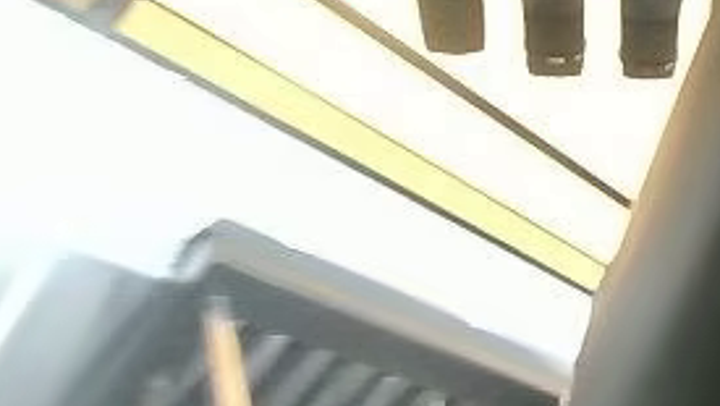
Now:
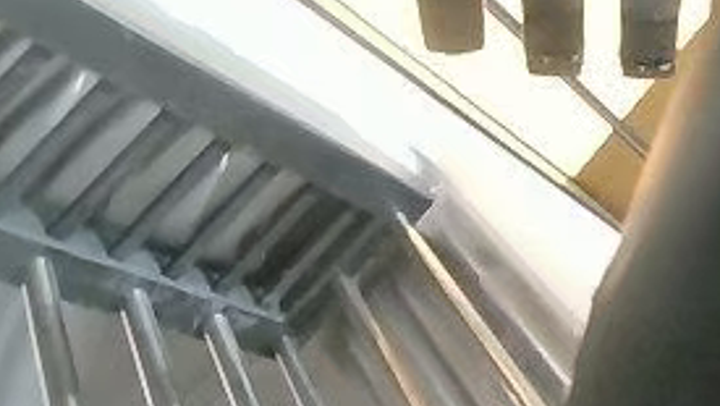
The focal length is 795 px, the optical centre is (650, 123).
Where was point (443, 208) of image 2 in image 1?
out of view
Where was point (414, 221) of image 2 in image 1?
out of view
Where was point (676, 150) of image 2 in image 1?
on the gripper
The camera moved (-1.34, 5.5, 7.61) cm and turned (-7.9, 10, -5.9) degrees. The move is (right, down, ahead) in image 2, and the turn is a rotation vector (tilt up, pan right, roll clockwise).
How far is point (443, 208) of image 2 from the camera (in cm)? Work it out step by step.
Same point in image 1: out of view, so can't triangulate
Depth by eye ≈ 34.9 cm
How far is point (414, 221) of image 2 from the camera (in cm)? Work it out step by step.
Same point in image 1: out of view, so can't triangulate
Depth by eye ≈ 34.4 cm
